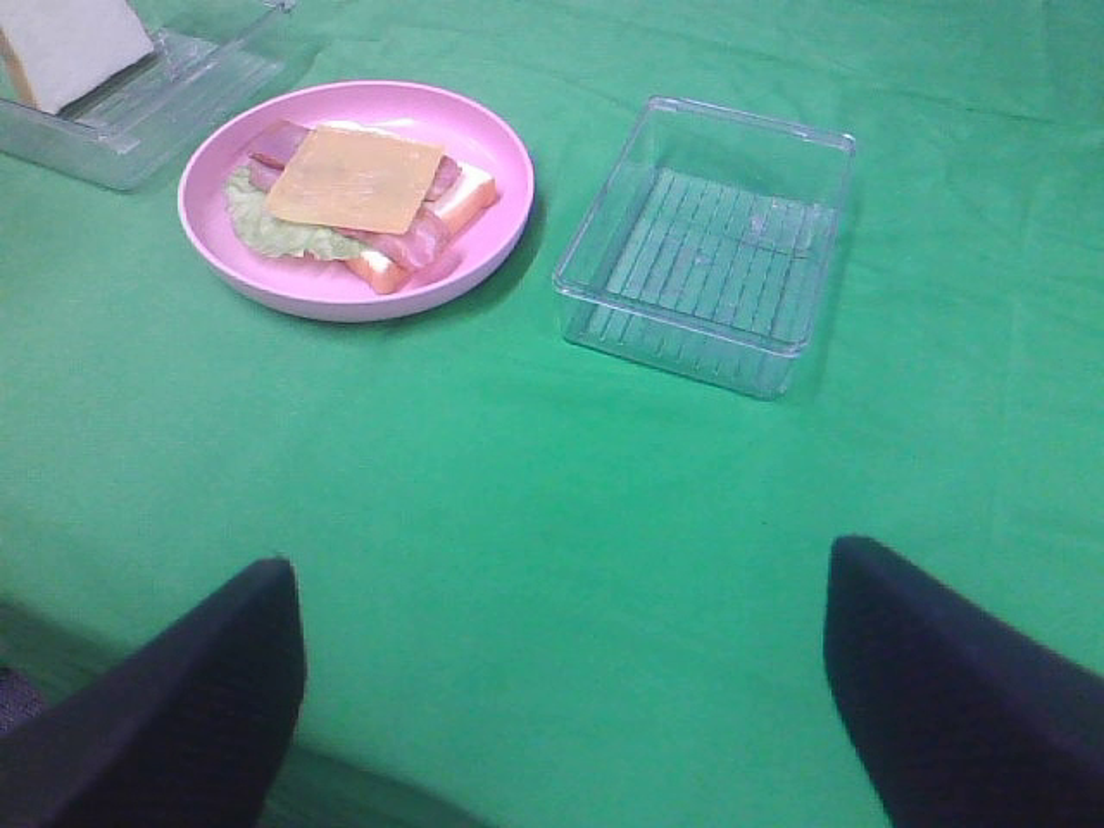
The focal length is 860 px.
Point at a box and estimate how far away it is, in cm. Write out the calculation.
Position in the image: (692, 271)
Edge pixels: (592, 205), (826, 273)
Span in the image = √((826 − 592)² + (273 − 205)²) = 244 px
Actual span ≈ 14.2 cm
Depth = focal length × actual span ÷ span in the image = 860 × 14.2 ÷ 244 = 50.0 cm
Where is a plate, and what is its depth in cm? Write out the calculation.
Position in the image: (328, 292)
Edge pixels: (178, 201), (532, 201)
Span in the image = 532 − 178 = 354 px
Actual span ≈ 19.9 cm
Depth = focal length × actual span ÷ span in the image = 860 × 19.9 ÷ 354 = 48.3 cm
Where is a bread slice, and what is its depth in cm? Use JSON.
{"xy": [62, 47], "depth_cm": 57.8}
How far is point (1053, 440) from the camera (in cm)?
44.3
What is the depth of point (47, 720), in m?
0.079
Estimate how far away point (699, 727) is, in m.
0.344
